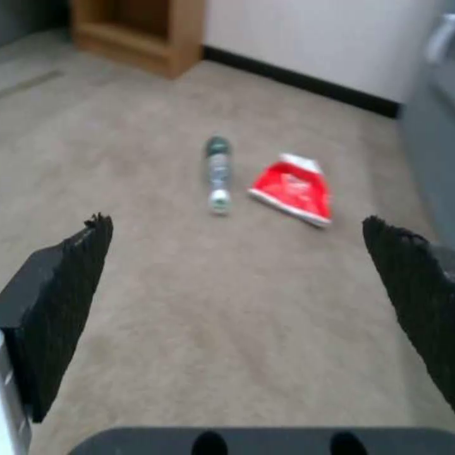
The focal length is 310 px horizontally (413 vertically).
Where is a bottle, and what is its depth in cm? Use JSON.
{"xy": [218, 173], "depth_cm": 60.0}
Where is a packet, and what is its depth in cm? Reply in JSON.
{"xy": [292, 190], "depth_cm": 61.8}
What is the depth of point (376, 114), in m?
1.177
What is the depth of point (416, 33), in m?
1.047
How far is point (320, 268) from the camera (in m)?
0.527
